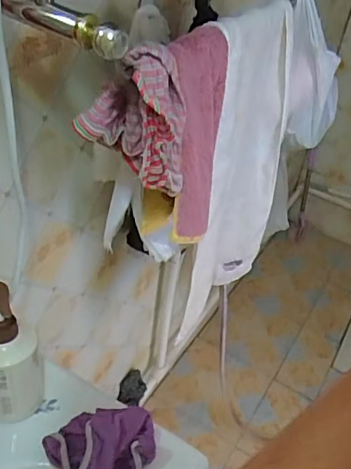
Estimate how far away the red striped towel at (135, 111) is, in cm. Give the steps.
Opposite edges: (148, 44), (148, 189)
Physical span ≈ 14.1 cm
Span in pixels = 189 − 44 = 145 px
Focal length ≈ 510 px
Depth = focal length × physical span ÷ span in pixels = 510 × 14.1 ÷ 145 = 49.6 cm
